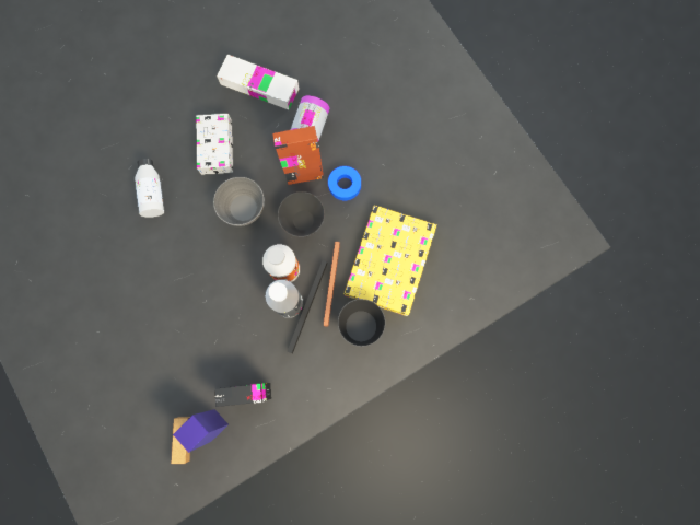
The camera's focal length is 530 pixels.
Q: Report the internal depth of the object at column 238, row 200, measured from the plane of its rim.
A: 5 cm
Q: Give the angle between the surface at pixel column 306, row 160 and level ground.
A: 90 deg
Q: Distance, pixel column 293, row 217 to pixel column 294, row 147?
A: 19 cm
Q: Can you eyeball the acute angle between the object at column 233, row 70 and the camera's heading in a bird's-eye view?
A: 65 deg
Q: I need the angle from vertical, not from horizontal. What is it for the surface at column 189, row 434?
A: 90 deg
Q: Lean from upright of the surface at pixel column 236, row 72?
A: 90 deg
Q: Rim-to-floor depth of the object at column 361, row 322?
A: 8 cm
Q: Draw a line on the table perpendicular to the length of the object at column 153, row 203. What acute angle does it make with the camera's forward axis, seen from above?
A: 79 deg
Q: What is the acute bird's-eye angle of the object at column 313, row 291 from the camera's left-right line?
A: 70 deg
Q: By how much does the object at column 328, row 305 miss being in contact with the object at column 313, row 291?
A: 1 cm
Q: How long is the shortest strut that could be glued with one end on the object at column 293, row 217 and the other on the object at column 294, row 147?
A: 4 cm
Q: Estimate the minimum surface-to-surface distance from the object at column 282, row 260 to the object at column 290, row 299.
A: 1 cm
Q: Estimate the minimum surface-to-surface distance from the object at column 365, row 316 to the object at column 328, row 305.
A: 3 cm
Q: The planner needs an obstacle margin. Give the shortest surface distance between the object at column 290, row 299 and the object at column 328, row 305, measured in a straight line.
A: 5 cm
